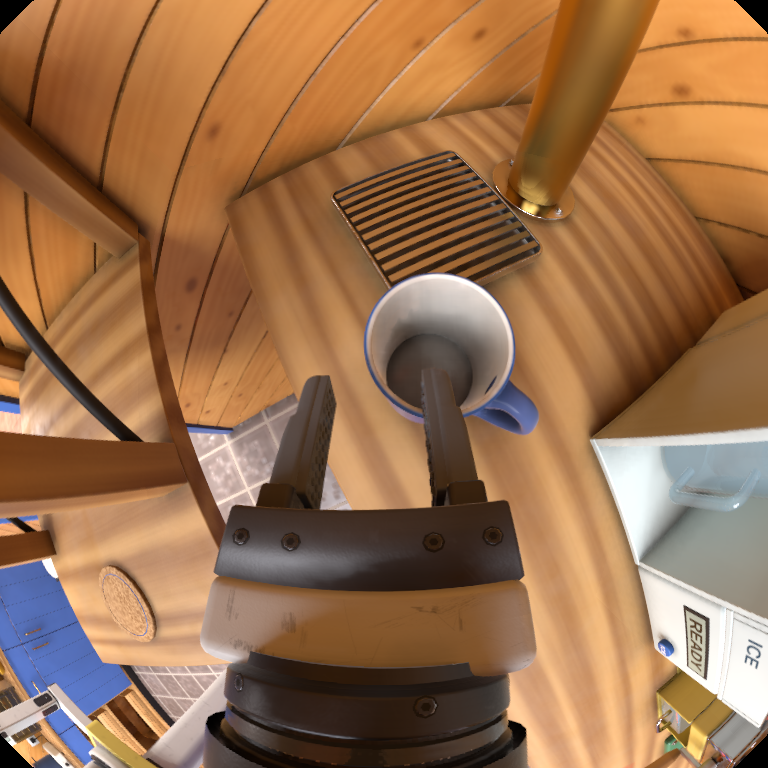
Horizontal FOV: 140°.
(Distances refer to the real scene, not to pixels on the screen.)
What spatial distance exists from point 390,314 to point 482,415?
3.88 inches

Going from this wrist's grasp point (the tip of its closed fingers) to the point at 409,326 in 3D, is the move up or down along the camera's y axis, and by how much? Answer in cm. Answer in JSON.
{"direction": "up", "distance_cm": 4.3}

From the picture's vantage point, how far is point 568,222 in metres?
0.266

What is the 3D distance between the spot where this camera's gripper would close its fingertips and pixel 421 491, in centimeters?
13.7

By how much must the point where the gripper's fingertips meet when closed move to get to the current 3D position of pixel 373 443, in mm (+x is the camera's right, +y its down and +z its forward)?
(-5, 46, 113)

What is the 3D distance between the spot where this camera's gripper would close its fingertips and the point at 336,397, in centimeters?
12.7

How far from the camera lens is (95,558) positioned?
19.6cm

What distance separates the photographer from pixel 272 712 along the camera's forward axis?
2.7 centimetres

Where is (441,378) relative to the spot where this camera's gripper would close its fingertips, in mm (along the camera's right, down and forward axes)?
(25, -3, -13)

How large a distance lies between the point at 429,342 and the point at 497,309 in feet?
0.307

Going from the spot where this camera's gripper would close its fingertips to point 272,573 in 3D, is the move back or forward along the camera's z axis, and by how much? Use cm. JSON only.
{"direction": "back", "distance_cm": 7.4}

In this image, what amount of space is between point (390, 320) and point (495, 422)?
0.327 ft

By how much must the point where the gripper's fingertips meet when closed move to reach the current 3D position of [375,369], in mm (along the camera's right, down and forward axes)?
(-1, -8, 25)

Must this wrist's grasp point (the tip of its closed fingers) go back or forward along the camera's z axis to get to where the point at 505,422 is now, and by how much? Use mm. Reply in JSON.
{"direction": "forward", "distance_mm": 67}

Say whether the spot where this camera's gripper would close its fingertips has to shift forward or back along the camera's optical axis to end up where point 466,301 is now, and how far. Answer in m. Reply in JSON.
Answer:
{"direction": "forward", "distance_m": 0.047}

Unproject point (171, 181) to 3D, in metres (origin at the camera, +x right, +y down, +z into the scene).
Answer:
(-0.238, -0.227, 0.242)

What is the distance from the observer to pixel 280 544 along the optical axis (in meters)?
0.061

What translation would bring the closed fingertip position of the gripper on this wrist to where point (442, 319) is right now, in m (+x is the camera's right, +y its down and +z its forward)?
(0.044, -0.047, 0.086)

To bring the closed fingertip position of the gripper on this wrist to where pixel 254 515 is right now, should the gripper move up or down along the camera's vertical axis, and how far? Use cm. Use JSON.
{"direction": "down", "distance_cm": 3.1}

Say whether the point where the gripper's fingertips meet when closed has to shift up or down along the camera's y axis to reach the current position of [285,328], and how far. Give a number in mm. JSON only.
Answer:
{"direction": "up", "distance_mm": 51}
